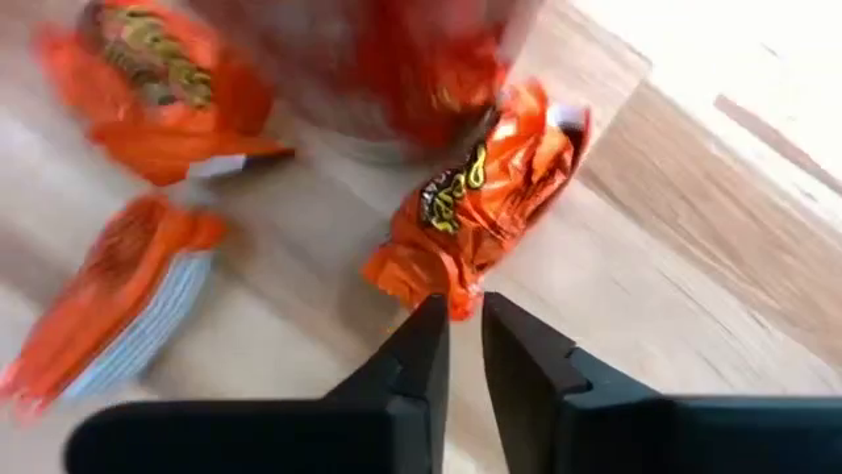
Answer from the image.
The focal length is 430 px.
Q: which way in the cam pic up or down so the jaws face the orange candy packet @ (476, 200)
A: Up.
